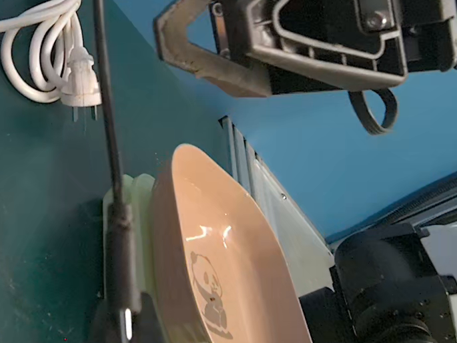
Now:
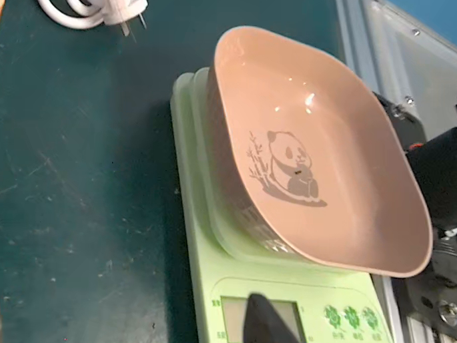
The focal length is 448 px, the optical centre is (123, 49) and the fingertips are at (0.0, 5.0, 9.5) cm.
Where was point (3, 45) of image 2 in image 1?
out of view
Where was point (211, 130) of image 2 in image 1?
[159, 240]
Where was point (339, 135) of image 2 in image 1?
[245, 271]
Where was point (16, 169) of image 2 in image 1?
out of view
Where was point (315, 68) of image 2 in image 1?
[237, 204]
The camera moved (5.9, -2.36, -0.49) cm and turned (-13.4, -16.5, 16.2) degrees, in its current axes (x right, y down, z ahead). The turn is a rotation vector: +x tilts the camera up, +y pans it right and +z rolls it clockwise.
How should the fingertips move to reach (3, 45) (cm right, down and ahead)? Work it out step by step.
Same point in image 1: out of view, so can't triangulate
Depth by eye ≈ 28.2 cm
Right of the camera = (x − centre x) × depth ÷ focal length = (3 − 123) × 28.2 ÷ 448 = -7.6 cm
Down from the camera = (y − centre y) × depth ÷ focal length = (45 − 49) × 28.2 ÷ 448 = -0.3 cm
From the fingertips = (right, down, depth) − fingertips = (-7.6, -0.3, 28.2) − (0.0, 5.0, 9.5) = (-7.6, -5.3, 18.7) cm
Between the fingers? no
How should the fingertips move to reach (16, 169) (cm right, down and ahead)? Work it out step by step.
Same point in image 1: out of view, so can't triangulate
Depth by eye ≈ 24.2 cm
Right of the camera ≈ -5.8 cm
Down from the camera ≈ 6.1 cm
From the fingertips = (right, down, depth) − fingertips = (-5.8, 6.1, 24.2) − (0.0, 5.0, 9.5) = (-5.8, 1.1, 14.7) cm
Between the fingers? no
